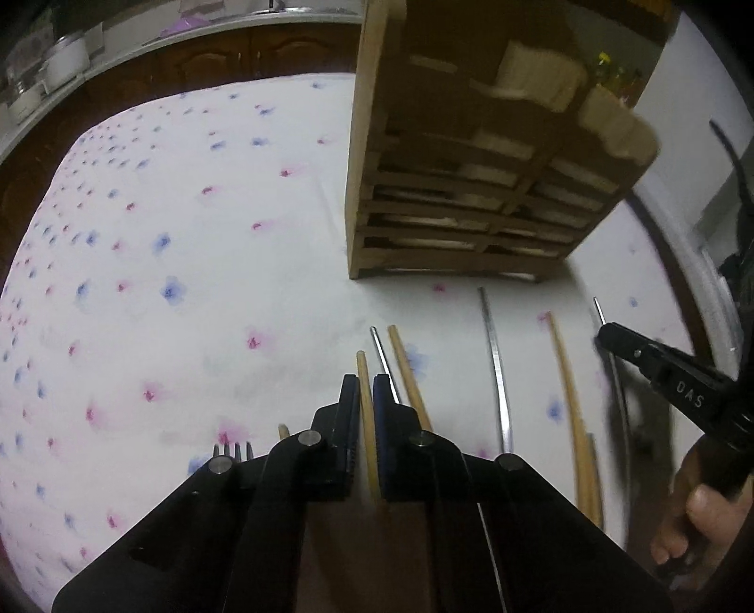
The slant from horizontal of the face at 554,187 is 90 degrees.
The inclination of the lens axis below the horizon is 61 degrees.
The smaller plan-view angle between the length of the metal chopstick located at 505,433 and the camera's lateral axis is 86 degrees.
